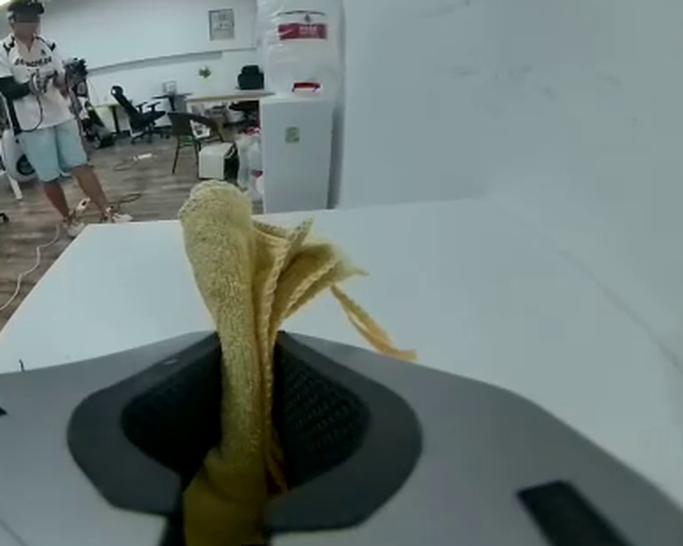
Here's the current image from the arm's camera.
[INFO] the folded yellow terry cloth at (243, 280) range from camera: 3.8 inches
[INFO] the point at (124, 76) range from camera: 105.8 inches
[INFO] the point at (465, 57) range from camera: 14.6 inches
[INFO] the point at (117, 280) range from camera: 8.0 inches
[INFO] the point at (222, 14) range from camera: 109.5 inches
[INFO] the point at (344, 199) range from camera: 40.9 inches
